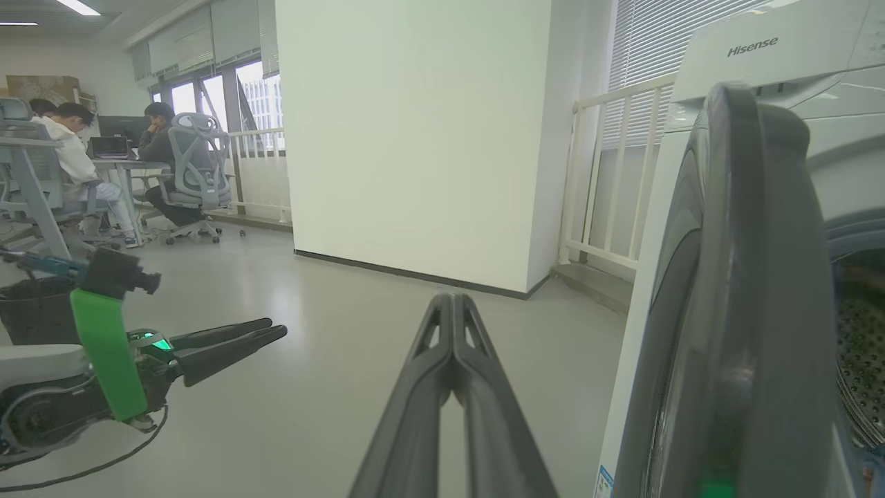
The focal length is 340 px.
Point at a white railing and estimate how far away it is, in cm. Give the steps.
Location: (606, 218)
Edge pixels: (591, 254), (626, 87)
Apparent size = sqrt((626 - 591)^2 + (254 - 87)^2) = 171 px
Real size ≈ 83.5 cm
Depth = focal length * real size / apparent size = 340 * 83.5 / 171 = 166.0 cm
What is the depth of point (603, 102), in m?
1.720
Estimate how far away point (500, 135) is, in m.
1.755
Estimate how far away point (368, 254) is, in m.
2.374
